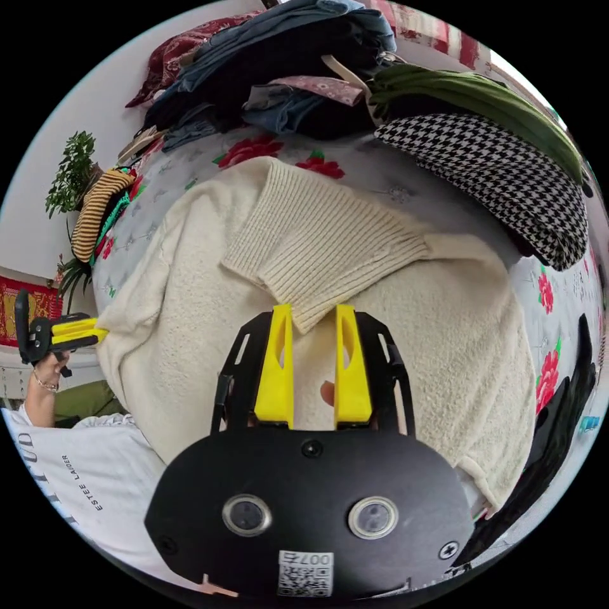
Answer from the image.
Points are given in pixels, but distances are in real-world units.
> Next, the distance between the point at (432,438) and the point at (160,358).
38.9 cm
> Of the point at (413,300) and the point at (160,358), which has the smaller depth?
The point at (413,300)
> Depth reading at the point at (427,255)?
17.1 cm
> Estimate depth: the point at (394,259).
17.1 cm
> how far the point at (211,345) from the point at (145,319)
12.7 cm
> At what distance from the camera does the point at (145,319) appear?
20.4 cm
